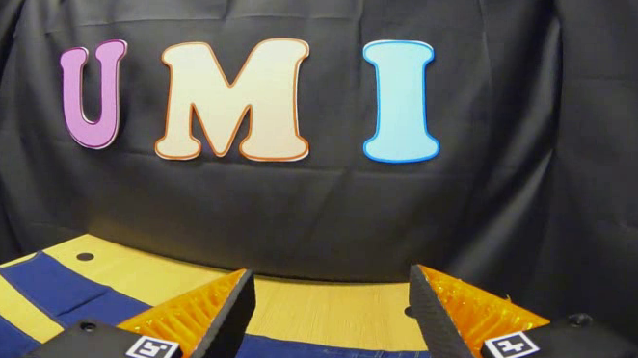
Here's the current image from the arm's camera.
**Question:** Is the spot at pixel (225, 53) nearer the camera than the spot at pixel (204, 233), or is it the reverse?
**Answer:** the spot at pixel (225, 53)

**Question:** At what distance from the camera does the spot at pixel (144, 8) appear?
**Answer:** 23.2 inches

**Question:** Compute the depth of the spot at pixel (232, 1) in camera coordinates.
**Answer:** 23.3 inches

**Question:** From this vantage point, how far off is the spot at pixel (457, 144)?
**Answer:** 25.0 inches

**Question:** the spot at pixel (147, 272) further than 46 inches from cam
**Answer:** no

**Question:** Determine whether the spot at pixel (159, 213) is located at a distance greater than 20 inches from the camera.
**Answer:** yes

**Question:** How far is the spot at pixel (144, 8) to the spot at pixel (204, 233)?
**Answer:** 26.6 inches

